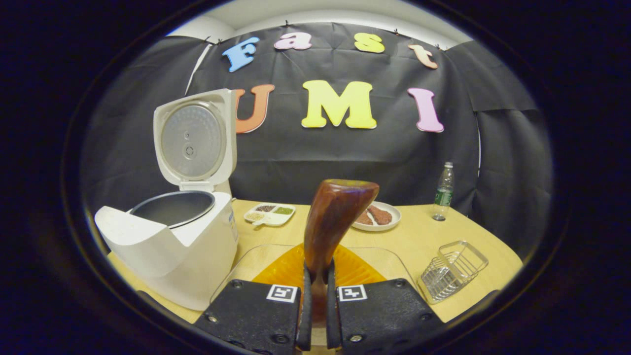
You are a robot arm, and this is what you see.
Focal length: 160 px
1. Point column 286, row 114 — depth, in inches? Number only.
27.2
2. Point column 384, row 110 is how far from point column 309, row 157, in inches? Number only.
18.2
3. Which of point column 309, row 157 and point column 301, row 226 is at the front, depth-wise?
point column 301, row 226
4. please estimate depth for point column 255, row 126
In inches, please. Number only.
27.3
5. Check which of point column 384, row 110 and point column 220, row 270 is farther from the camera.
point column 384, row 110
